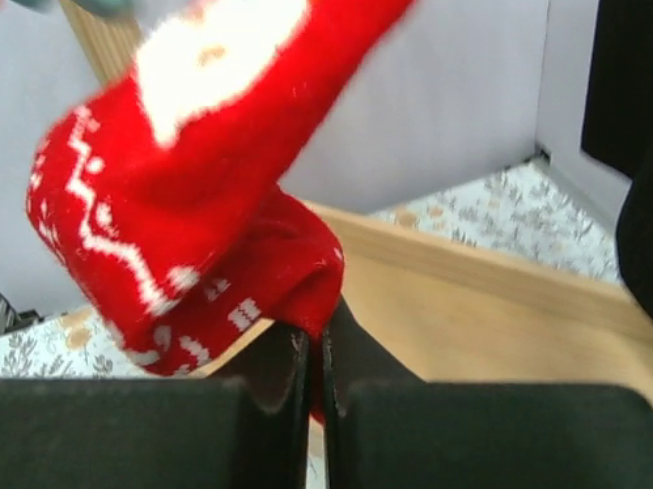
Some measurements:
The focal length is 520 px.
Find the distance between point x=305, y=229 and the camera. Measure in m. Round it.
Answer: 0.12 metres
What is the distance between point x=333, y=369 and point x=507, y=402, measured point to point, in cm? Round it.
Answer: 5 centimetres
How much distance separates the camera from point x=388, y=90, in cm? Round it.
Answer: 61 centimetres
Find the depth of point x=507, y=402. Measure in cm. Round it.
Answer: 3 centimetres
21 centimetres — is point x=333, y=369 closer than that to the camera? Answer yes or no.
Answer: Yes
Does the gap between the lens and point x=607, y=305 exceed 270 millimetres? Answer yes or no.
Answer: Yes
